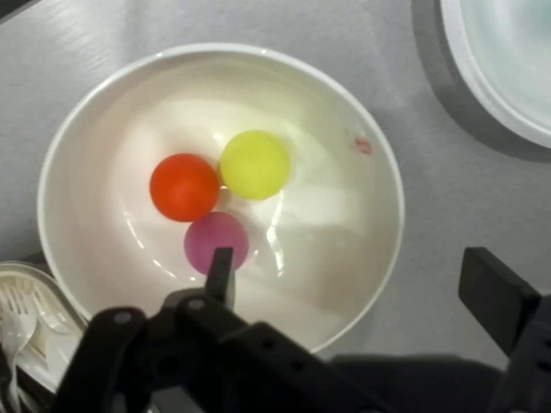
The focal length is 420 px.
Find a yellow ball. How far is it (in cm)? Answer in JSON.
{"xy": [255, 159], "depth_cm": 22.4}
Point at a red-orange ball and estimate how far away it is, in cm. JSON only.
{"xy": [184, 181], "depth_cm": 22.5}
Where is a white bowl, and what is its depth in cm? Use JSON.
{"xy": [202, 92], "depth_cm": 23.0}
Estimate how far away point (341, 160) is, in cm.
24.5
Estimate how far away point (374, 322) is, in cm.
32.2
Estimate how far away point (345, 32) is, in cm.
24.3
